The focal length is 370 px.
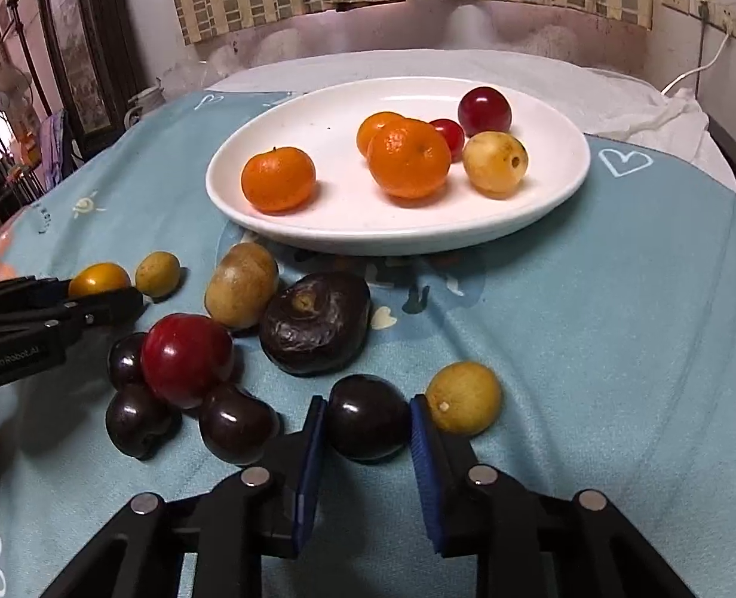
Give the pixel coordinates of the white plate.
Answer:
[266,219]

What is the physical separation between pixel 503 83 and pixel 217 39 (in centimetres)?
121.1

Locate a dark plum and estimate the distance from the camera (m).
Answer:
(368, 417), 0.106 m

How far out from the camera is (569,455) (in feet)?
0.328

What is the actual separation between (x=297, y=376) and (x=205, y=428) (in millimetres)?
43

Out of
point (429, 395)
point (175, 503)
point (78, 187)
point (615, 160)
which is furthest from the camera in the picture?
point (78, 187)

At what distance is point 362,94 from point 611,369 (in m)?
0.310

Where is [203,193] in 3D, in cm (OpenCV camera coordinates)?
(-13.3, -8.7, 26.9)

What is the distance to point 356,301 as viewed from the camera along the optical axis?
0.145 meters

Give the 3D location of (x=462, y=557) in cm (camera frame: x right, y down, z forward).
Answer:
(2.9, 7.7, 8.8)

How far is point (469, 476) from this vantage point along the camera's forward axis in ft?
0.240

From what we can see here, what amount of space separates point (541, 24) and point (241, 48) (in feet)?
3.251

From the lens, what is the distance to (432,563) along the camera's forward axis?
0.088m

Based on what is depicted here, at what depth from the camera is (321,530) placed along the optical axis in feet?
0.331

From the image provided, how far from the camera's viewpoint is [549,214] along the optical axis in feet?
0.604

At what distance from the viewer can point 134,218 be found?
0.268 m

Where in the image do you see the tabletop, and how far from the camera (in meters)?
(643,342), 0.116 meters

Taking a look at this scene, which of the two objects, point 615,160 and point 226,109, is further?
point 226,109

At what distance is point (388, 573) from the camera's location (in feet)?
0.290
